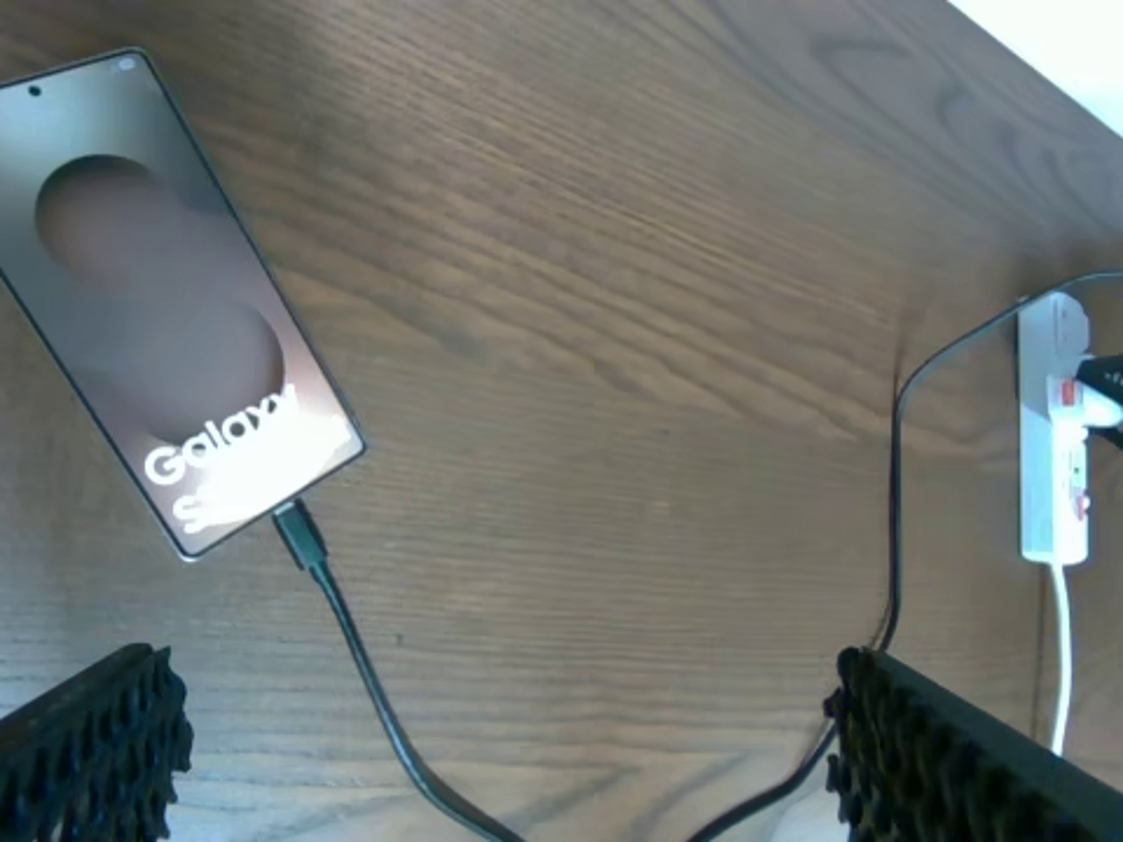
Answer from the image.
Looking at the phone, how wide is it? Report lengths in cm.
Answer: For the phone, the width is 7.5 cm.
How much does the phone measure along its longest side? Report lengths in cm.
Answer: Tip to tip, the phone measures about 16.1 cm.
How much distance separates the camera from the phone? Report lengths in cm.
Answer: The phone is at a depth of 24.6 cm.
